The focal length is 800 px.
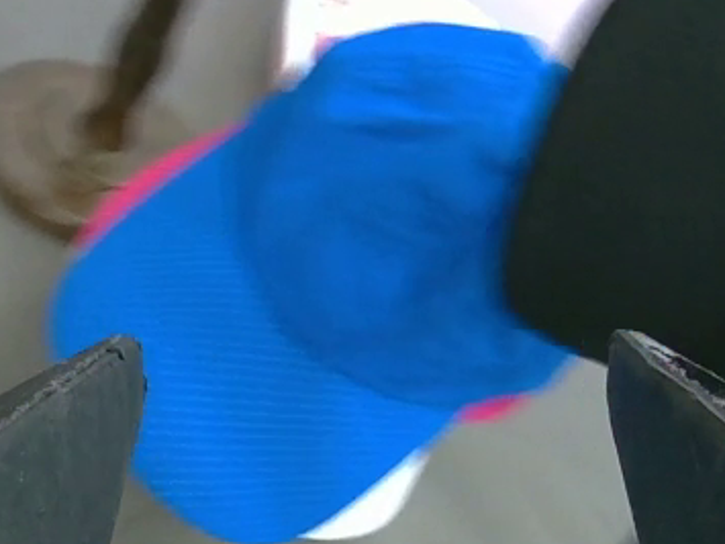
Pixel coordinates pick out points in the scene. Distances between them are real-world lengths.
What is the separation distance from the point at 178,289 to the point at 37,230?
0.636 feet

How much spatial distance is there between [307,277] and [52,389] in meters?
0.20

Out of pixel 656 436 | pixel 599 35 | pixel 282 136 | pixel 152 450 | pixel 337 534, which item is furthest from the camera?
pixel 337 534

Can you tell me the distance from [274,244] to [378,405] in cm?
8.1

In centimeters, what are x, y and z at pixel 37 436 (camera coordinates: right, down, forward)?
(-4.3, 2.2, 10.6)

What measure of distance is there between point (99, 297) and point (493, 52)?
0.19 m

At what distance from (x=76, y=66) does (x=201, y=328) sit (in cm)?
31.3

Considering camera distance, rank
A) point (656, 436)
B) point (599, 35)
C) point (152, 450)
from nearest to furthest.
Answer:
point (656, 436) → point (599, 35) → point (152, 450)

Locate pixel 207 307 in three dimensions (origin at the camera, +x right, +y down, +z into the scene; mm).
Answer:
(-62, 14, 317)

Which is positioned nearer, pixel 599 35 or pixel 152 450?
pixel 599 35

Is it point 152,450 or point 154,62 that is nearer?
point 152,450

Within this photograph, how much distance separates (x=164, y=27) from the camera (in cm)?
45.0

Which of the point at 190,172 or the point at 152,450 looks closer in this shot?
the point at 152,450

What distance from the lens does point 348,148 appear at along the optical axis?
31.2 centimetres

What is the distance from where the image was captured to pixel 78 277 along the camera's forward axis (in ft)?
1.09

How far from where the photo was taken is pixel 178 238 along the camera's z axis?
0.33 metres

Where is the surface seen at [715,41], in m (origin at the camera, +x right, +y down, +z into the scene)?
(0.095, -0.062, 0.212)

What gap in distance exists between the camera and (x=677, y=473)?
0.11 meters

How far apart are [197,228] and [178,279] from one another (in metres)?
0.02

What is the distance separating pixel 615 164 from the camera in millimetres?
236

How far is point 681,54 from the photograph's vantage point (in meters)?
0.21

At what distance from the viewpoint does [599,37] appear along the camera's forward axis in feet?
0.72

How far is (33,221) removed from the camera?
1.535ft
